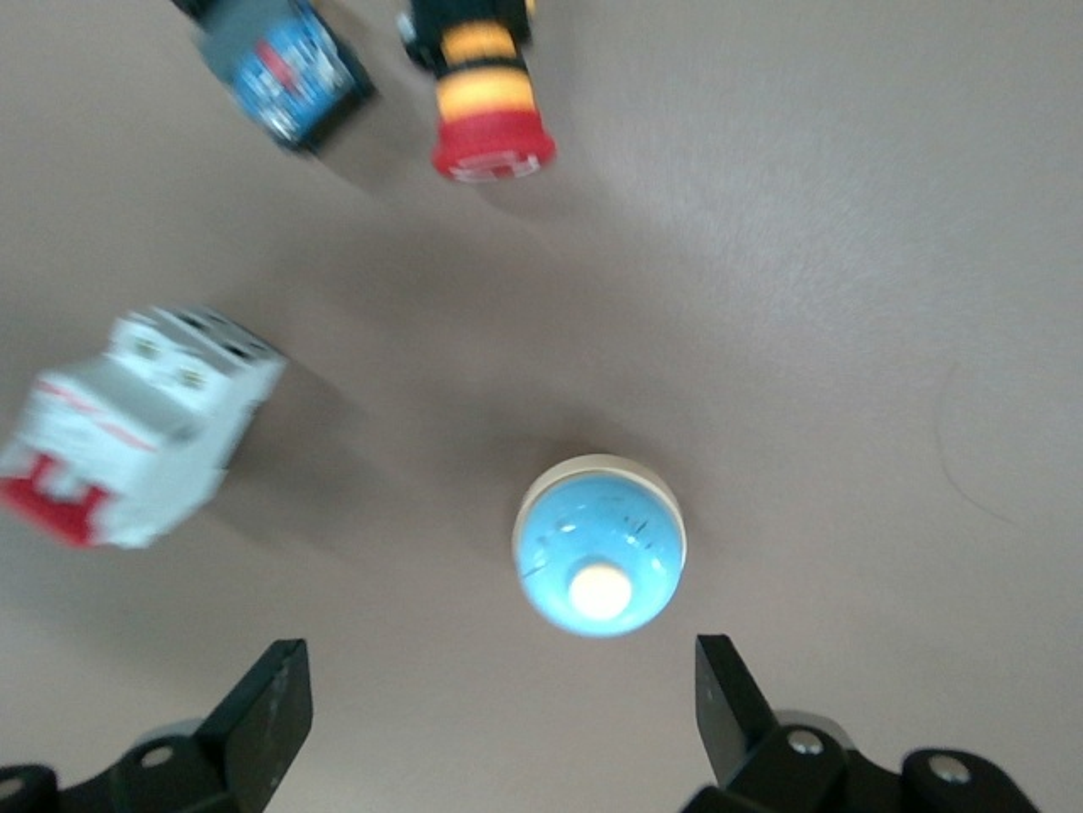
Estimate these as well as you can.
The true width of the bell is 6.0cm.
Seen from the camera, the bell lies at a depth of 21.5cm.
